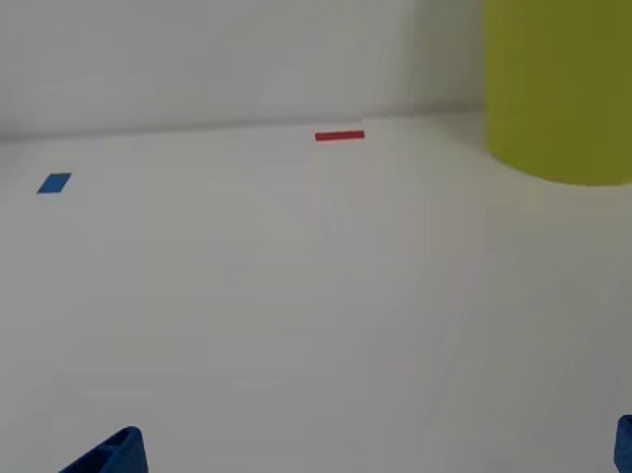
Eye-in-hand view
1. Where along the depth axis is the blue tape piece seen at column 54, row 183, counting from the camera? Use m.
approximately 0.525 m
